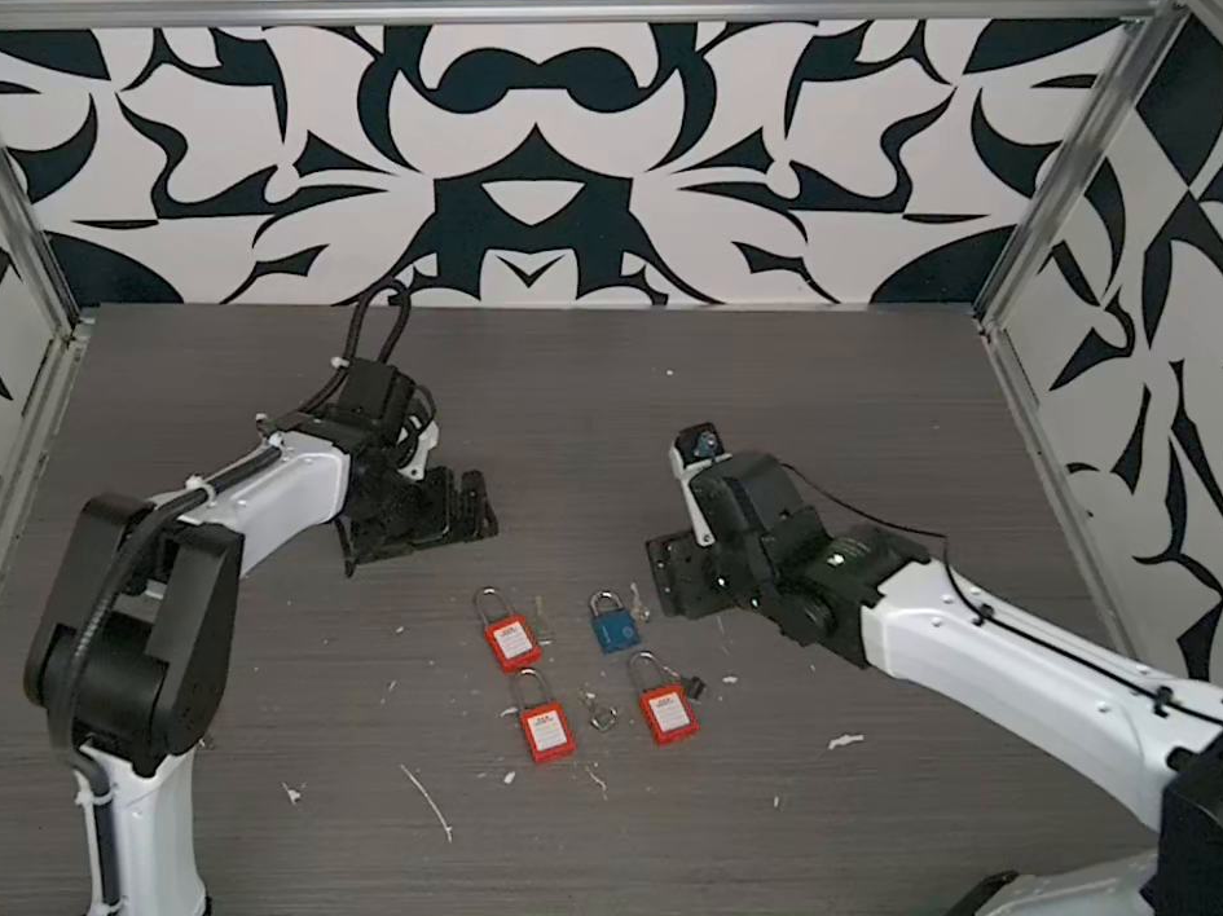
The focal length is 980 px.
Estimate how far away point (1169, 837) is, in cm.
44.1
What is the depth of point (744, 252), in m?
1.237
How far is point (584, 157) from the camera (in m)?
1.127
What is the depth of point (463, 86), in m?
1.053
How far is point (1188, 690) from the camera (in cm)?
47.6
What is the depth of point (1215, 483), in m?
0.911
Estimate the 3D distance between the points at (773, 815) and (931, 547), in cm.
36.2
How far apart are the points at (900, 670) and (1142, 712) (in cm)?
13.4
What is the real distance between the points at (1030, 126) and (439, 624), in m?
0.842
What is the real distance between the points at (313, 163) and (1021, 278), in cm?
87.6
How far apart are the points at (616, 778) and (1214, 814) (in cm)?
51.9
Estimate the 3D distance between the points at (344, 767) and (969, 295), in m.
0.985
